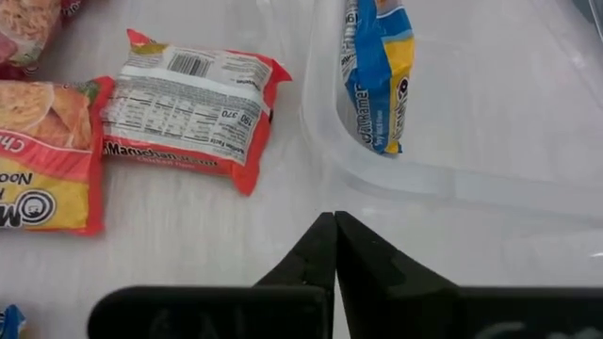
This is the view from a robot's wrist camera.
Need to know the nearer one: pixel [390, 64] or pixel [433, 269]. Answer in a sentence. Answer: Of pixel [390, 64] and pixel [433, 269], the shallower in depth is pixel [390, 64].
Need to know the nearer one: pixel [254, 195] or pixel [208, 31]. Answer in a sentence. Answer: Of pixel [254, 195] and pixel [208, 31], the shallower in depth is pixel [254, 195].
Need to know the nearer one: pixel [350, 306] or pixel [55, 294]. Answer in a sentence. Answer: Of pixel [350, 306] and pixel [55, 294], the shallower in depth is pixel [350, 306].
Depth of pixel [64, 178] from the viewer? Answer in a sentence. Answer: From the look of it, pixel [64, 178] is 202 millimeters from the camera.
